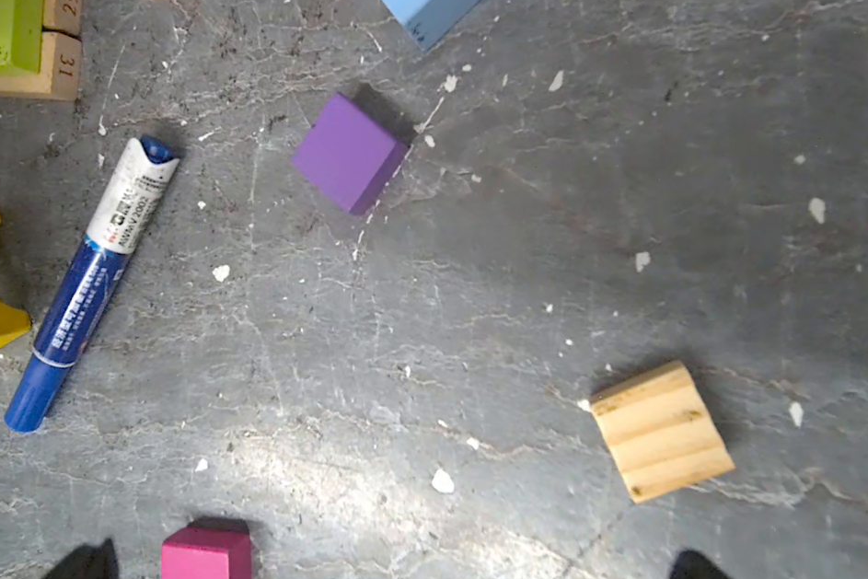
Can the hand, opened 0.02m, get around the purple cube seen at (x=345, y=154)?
Nope

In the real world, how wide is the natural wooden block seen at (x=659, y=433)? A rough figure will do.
0.03m

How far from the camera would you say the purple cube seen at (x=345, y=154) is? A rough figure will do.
0.22m

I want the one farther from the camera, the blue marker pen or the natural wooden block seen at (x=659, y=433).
The blue marker pen

